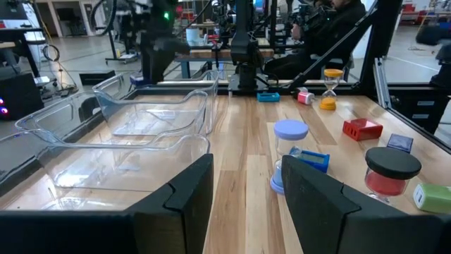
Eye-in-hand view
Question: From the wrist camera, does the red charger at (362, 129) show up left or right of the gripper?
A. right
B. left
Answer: A.

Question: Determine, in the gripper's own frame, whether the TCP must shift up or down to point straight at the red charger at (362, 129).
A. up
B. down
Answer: B.

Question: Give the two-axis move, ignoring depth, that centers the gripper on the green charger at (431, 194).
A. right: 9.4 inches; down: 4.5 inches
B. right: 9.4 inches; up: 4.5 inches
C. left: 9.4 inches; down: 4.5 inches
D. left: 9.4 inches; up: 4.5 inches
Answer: A.

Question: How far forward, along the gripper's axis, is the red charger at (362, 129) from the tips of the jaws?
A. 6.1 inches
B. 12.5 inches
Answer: B.

